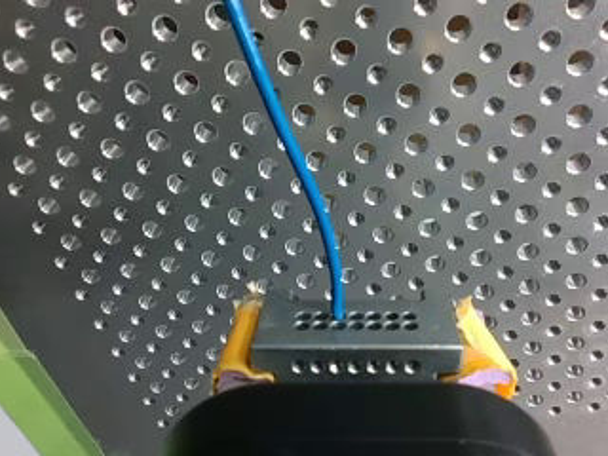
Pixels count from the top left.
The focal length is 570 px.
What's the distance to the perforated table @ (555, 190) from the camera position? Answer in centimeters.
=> 22.7 centimeters
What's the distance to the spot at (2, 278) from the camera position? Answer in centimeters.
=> 28.7 centimeters
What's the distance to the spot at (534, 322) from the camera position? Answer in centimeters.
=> 26.7 centimeters
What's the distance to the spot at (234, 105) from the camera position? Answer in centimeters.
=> 22.2 centimeters
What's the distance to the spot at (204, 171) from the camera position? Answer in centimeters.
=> 24.0 centimeters
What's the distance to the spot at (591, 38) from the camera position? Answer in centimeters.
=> 19.2 centimeters
